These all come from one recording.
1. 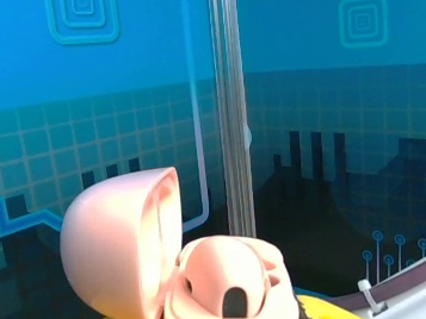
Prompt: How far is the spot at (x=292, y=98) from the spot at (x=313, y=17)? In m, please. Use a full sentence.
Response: The 3D distance between the spot at (x=292, y=98) and the spot at (x=313, y=17) comes to 0.139 m.

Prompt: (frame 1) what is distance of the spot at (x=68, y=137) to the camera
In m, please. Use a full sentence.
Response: The distance from the camera to the spot at (x=68, y=137) is 0.653 m.

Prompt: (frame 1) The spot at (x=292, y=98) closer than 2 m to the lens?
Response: yep

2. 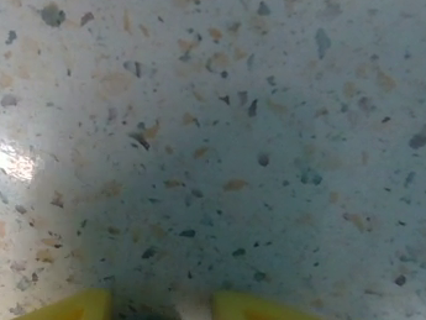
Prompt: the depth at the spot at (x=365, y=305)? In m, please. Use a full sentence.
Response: The spot at (x=365, y=305) lies at roughly 0.095 m from the camera.

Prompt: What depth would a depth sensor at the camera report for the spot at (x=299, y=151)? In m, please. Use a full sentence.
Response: By my estimate, the spot at (x=299, y=151) is 0.083 m from the camera.

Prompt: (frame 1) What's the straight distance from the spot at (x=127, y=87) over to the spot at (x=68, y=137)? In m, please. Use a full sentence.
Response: The vector from the spot at (x=127, y=87) to the spot at (x=68, y=137) has a length of 0.127 m.

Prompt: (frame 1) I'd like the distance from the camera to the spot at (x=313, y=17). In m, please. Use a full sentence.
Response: The picture puts the spot at (x=313, y=17) at a depth of 0.744 m.

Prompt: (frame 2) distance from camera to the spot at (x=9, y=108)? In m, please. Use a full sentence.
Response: The estimated depth of the spot at (x=9, y=108) from the camera is 0.077 m.

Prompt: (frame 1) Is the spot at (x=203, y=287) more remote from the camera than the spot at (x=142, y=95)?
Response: nope

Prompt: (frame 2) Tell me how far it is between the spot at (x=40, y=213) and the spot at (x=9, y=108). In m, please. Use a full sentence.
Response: The real-world distance between the spot at (x=40, y=213) and the spot at (x=9, y=108) is approximately 0.020 m.

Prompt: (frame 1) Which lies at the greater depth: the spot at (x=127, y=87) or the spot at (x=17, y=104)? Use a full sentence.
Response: Of the spot at (x=127, y=87) and the spot at (x=17, y=104), the camera is farther from the spot at (x=127, y=87).

